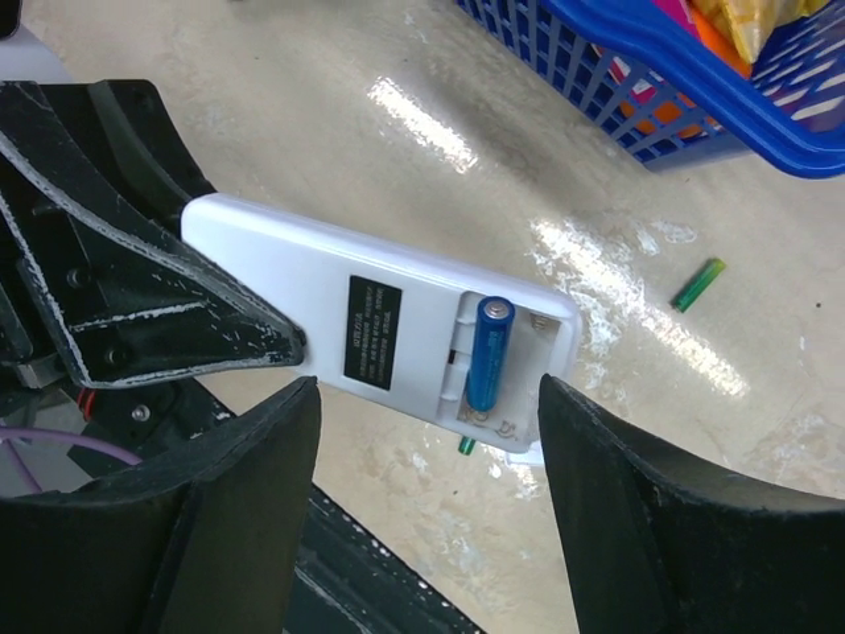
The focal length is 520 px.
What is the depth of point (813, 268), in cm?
35.6
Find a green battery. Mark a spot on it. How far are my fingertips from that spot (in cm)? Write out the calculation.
Where the fingertips would meet: pixel (427, 387), depth ≈ 14.9 cm
Green battery: pixel (714, 264), depth ≈ 35.6 cm
Ahead = object depth − fingertip depth = 35.6 − 14.9 = 20.7 cm
Right of the fingertips ≈ 19.6 cm
Down from the fingertips ≈ -5.9 cm
Total distance = √(ahead² + right² + down²) = √(20.7² + 19.6² + (-5.9)²) = 29.1 cm
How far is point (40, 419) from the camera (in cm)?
44.8
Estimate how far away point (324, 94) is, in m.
0.393
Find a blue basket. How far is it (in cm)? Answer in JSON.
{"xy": [638, 36], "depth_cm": 17.0}
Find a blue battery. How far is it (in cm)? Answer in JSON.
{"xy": [494, 320], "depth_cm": 13.7}
